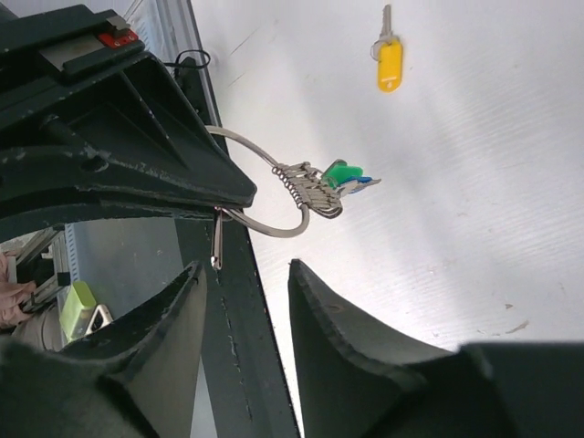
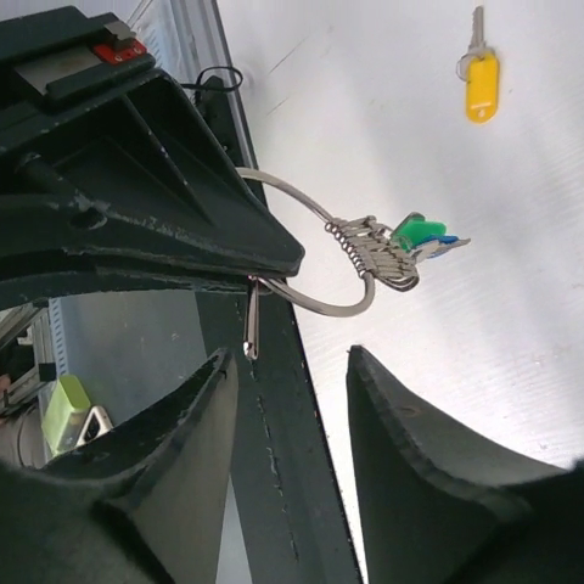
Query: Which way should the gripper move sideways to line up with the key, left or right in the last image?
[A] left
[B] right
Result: B
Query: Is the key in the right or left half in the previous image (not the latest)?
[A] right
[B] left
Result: A
